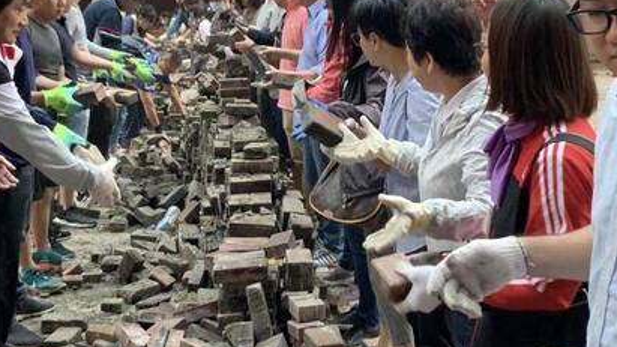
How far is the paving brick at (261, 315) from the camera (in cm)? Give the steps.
Opposite edges: (251, 283), (266, 339)
Actual size ≈ 24.8 cm
Apparent size = √((266 - 251)² + (339 - 283)²) = 58 px
Focal length ≈ 890 px
Depth = focal length × actual size / apparent size = 890 × 24.8 / 58 = 380.6 cm
